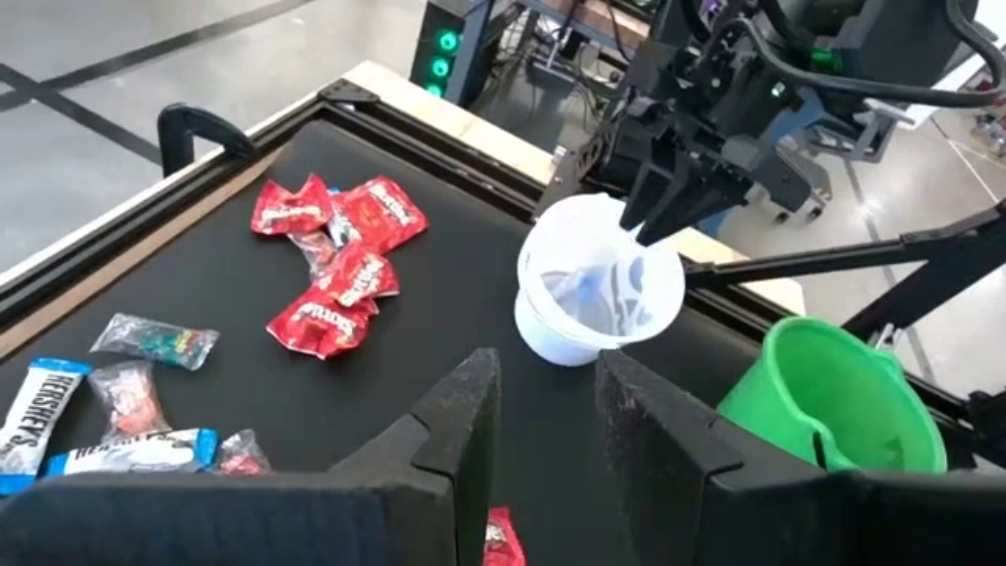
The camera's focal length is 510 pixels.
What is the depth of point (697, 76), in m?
0.322
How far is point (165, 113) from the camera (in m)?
0.520
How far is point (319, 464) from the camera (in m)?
0.377
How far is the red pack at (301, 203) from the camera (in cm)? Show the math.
True size ≈ 7.1 cm
Edges: (257, 206), (330, 202)
Apparent size = √((330 - 257)² + (206 - 202)²) = 73 px
Depth = focal length · true size / apparent size = 510 · 7.1 / 73 = 49.6 cm
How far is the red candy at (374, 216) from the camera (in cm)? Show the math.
True size ≈ 8.0 cm
Edges: (344, 232), (409, 199)
Apparent size = √((409 - 344)² + (232 - 199)²) = 73 px
Depth = focal length · true size / apparent size = 510 · 8.0 / 73 = 55.9 cm
